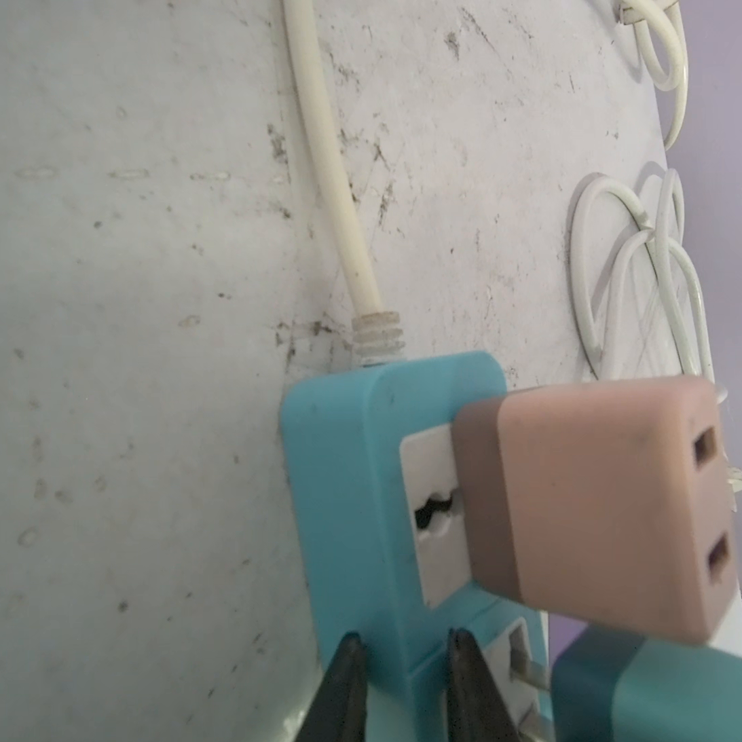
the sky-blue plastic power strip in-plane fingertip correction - Left: 2 cm; up: 3 cm
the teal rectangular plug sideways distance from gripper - Right: 5 cm
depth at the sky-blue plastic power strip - 10 cm
